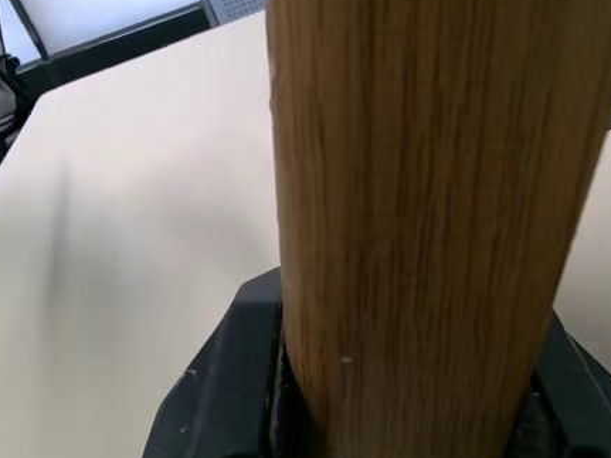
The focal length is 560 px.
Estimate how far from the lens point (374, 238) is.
Estimated at 0.053 meters.

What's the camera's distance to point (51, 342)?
0.242 meters from the camera.

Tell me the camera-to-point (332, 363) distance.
It's 0.061 meters away.

